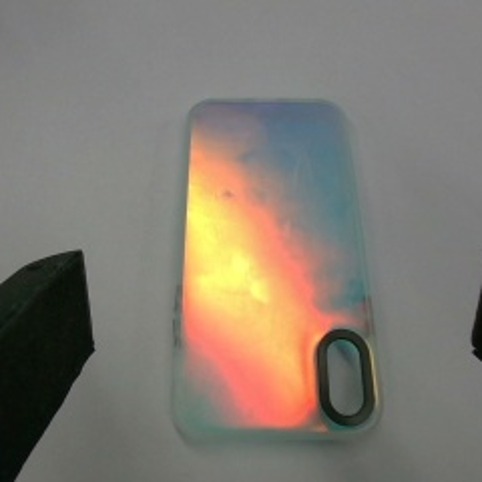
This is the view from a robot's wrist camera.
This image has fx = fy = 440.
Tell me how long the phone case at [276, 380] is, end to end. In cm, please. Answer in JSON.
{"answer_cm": 14.4}

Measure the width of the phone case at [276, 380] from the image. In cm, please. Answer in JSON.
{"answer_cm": 7.1}

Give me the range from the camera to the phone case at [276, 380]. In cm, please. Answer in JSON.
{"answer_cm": 15.5}

